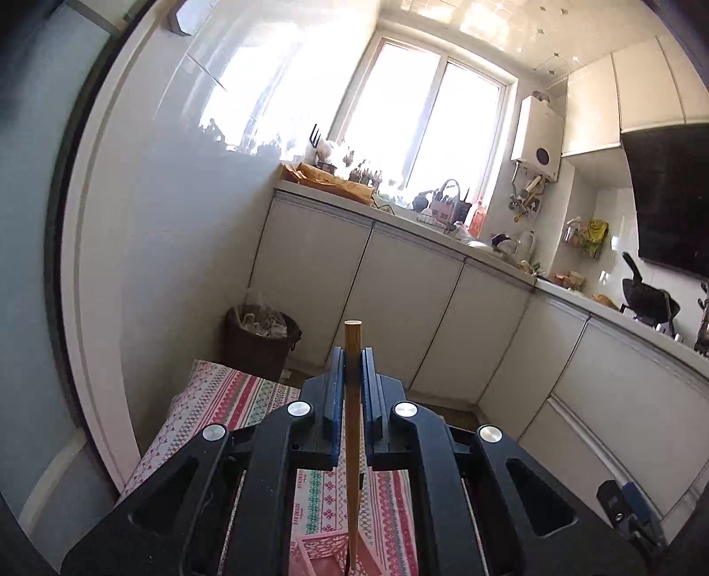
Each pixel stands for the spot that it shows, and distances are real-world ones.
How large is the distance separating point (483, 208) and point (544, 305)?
2.706 feet

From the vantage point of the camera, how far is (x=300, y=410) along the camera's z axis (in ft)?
0.247

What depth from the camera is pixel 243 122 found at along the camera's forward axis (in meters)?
0.525

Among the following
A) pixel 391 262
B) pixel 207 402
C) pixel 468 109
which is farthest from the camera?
pixel 468 109

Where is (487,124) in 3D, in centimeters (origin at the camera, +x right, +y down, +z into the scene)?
(93.8, -117.3, 151.1)

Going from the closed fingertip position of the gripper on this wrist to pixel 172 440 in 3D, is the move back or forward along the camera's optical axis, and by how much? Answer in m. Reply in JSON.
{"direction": "forward", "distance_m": 0.183}

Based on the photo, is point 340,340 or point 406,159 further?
point 406,159

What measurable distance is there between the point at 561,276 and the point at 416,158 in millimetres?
1158

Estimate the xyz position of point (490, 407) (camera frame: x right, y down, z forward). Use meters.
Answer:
(0.656, 0.564, 1.117)

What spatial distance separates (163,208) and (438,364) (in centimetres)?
116.8

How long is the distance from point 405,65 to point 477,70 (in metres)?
0.555

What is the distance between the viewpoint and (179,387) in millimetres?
607

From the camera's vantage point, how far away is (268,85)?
539mm

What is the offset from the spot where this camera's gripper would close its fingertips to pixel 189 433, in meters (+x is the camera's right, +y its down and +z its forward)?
(-0.272, 0.203, 0.216)

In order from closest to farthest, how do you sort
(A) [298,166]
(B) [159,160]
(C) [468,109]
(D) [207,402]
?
(B) [159,160] → (D) [207,402] → (A) [298,166] → (C) [468,109]

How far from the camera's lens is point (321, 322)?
1.104 metres

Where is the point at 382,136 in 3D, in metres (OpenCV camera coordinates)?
(0.177, -0.992, 1.559)

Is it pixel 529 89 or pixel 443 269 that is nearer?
pixel 443 269

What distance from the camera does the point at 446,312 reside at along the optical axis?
3.625ft

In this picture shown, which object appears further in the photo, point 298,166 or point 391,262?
point 298,166

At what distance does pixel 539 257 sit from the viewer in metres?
1.412

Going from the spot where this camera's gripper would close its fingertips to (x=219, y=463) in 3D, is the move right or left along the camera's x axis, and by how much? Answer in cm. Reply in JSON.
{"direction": "left", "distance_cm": 3.3}

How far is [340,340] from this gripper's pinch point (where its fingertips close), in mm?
1013

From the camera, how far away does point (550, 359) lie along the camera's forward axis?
856 millimetres

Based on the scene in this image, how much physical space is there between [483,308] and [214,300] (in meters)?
1.049

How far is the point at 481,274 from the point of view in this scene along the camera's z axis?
1068 millimetres

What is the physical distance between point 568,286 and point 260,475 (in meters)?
1.729
